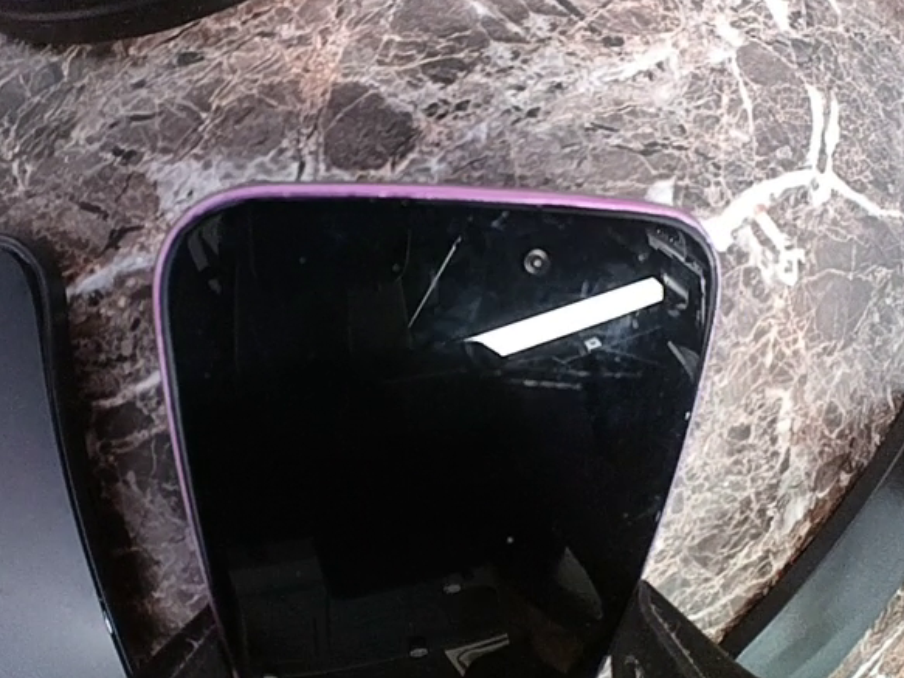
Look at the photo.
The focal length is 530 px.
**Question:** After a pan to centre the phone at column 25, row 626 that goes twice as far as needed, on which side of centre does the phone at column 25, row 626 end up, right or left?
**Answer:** right

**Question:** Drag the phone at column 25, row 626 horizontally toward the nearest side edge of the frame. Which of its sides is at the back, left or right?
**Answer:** right

